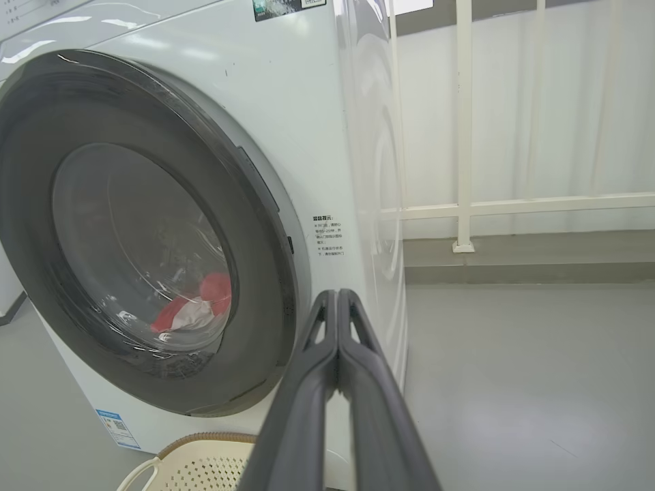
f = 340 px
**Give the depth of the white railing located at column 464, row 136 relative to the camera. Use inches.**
The white railing located at column 464, row 136 sits about 40.4 in away.

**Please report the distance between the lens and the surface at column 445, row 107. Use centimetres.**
Estimated at 104.1 cm.

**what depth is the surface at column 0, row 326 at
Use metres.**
It's roughly 1.390 m from the lens.

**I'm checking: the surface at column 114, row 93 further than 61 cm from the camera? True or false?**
false

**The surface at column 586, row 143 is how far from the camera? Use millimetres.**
The camera is 979 mm from the surface at column 586, row 143.

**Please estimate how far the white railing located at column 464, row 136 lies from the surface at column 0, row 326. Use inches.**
Best guess: 79.8 in.

